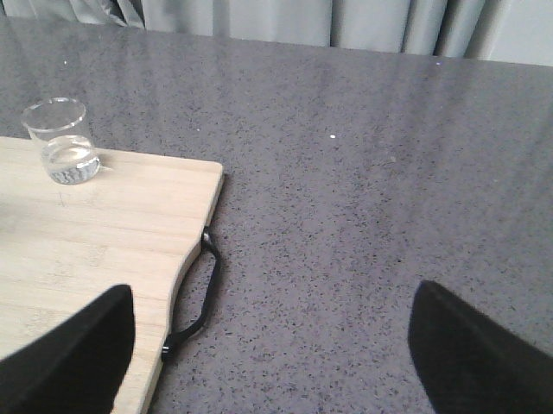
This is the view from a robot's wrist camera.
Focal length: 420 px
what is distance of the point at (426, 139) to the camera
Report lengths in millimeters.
492 mm.

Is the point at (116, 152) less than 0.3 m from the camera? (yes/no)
No.

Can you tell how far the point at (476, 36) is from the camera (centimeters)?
65.8 cm.

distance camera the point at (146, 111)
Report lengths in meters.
0.503 m.

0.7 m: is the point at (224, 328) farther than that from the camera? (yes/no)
No.

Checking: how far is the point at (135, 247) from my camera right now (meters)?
0.330 m.

